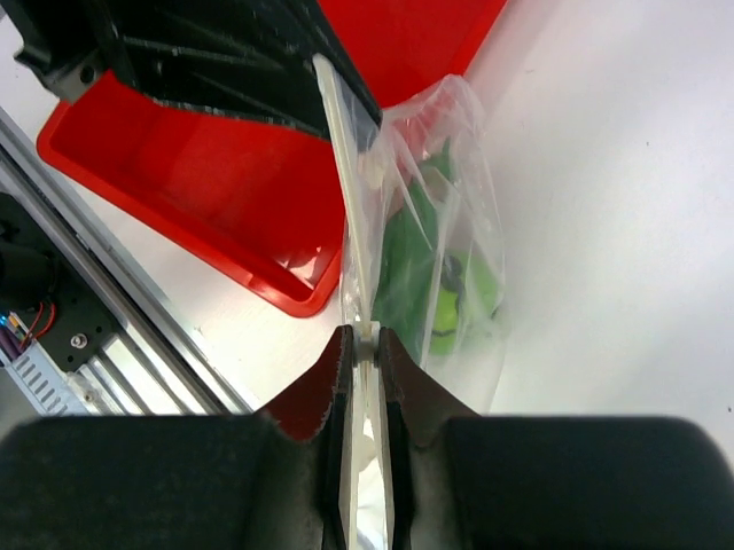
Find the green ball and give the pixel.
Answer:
(455,313)

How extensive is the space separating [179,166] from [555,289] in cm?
37.6

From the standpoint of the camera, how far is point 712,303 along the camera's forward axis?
0.38m

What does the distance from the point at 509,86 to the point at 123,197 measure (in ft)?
1.17

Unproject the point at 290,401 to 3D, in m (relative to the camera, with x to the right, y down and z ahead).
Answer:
(-0.016, 0.023, 0.086)

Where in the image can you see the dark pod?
(404, 246)

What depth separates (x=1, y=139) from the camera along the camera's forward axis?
48.4cm

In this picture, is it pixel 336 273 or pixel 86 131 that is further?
pixel 86 131

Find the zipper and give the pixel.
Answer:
(349,205)

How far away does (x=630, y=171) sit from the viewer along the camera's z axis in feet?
1.30

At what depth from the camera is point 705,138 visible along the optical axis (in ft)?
1.28

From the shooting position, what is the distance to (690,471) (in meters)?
0.03

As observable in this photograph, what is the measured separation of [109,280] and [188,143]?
0.16 meters

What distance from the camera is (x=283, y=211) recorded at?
42.5cm

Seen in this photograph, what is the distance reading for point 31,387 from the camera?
1.443 feet

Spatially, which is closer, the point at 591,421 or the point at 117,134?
the point at 591,421

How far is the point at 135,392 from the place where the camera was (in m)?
0.43

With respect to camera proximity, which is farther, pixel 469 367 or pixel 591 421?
pixel 469 367

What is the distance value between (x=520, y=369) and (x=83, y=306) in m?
0.41

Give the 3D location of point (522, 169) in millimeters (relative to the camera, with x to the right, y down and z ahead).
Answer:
(137, -101, 407)
